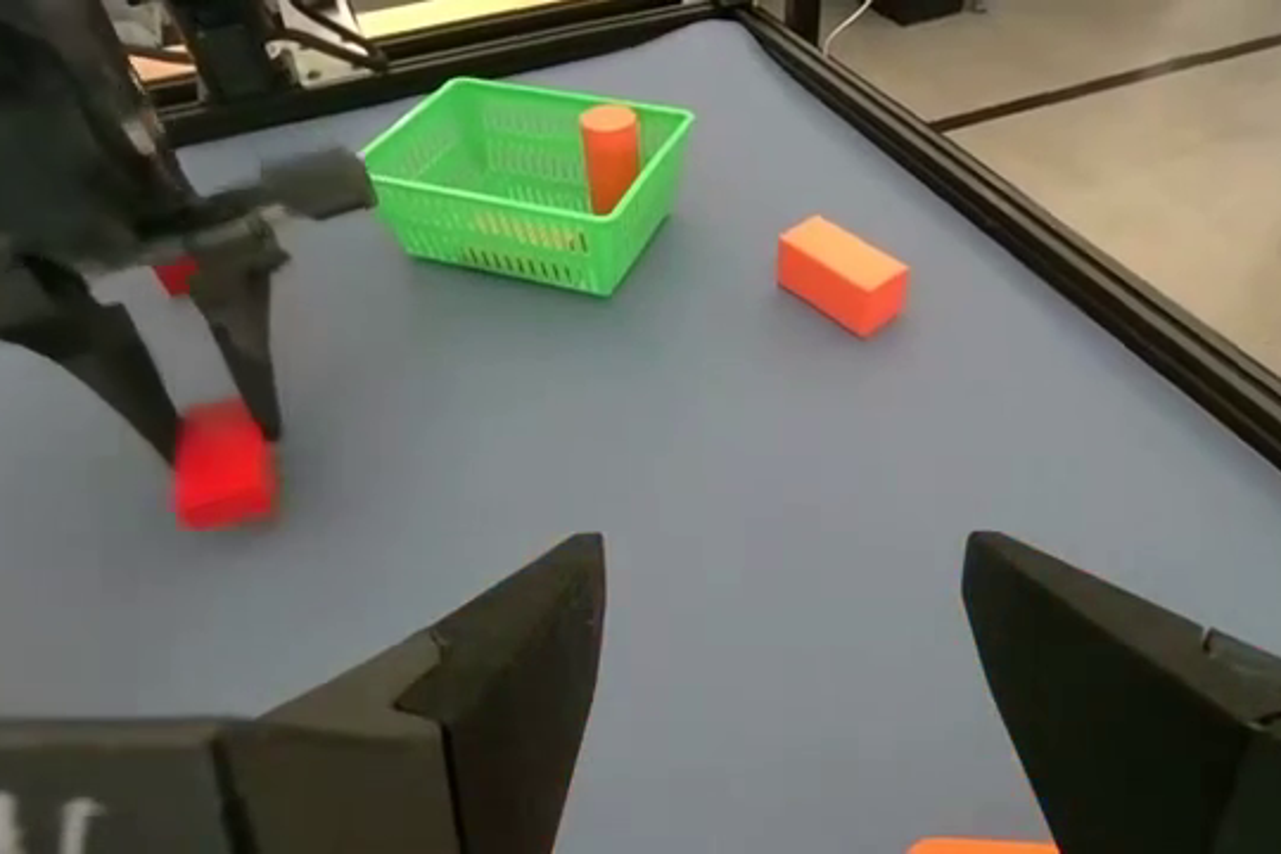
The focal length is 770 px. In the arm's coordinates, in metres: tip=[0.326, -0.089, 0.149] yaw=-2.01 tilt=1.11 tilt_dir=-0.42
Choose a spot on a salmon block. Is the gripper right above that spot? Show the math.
Salmon block: pixel (843, 269)
Where the gripper would land: below the image
Gap right in the image: about 0.045 m
Gap up in the image: about 0.239 m
Image right, in the arm's axes = (cos(yaw), sin(yaw)) = (cos(-2.01), sin(-2.01)) = (-0.425, -0.905)
Image up, in the arm's axes = (-sin(yaw), cos(yaw)) = (0.905, -0.425)
Move = gap right * image right + gap up * image up = 0.045 * (-0.425, -0.905) + 0.239 * (0.905, -0.425) = (0.197, -0.142) m
Target = tip + move = (0.326, -0.089) + (0.197, -0.142) = (0.523, -0.231) m
Distance to move = sqrt(0.197^2 + (-0.142)^2) = 0.243 m
Lined up (within 0.02 m)? 0.243 >= 0.02, so no
